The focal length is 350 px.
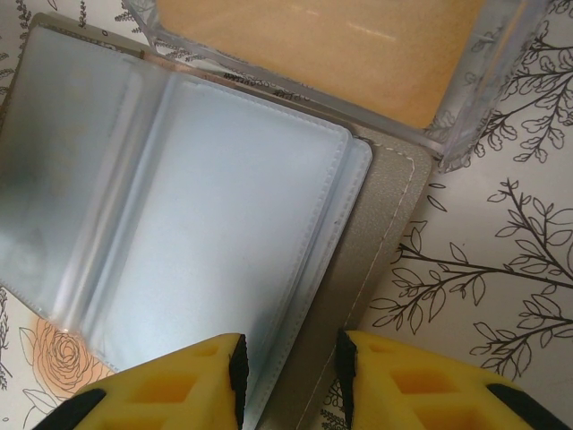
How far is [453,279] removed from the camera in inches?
3.37

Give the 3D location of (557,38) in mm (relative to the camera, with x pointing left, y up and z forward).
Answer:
(-61, 40, 79)

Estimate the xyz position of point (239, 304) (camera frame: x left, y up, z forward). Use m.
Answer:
(0.014, -0.025, 0.096)

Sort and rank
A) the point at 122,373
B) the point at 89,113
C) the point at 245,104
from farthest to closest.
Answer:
the point at 89,113
the point at 245,104
the point at 122,373

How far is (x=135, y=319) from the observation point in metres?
0.11

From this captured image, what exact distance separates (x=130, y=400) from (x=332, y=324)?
0.05m

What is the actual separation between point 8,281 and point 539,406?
6.53 inches

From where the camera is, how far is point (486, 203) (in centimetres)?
8.3

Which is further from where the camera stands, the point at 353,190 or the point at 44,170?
the point at 44,170

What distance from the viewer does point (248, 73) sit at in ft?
0.34

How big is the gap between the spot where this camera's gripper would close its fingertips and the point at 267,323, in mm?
10

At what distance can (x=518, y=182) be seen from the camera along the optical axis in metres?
0.08

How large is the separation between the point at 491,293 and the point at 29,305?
0.501ft

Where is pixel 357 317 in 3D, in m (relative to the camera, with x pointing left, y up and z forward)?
(-0.018, -0.027, 0.091)

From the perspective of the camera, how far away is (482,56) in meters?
0.08

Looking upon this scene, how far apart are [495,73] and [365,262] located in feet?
0.18

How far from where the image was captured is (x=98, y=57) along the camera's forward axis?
11.5 centimetres

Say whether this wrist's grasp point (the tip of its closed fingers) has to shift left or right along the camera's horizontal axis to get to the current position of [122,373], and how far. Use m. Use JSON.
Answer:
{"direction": "left", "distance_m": 0.035}

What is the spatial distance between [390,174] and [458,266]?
28mm

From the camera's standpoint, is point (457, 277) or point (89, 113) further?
point (89, 113)

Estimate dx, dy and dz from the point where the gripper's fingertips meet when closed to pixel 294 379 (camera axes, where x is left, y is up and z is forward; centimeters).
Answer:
(0.0, -0.9, 0.2)

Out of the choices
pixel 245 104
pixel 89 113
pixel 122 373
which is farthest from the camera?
pixel 89 113

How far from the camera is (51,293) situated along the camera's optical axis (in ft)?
0.40

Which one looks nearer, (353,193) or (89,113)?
(353,193)

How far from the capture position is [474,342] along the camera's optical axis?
0.275ft

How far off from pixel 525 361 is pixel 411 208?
0.04 meters

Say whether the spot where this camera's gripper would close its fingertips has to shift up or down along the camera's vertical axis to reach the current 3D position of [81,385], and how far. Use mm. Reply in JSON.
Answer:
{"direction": "down", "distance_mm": 28}
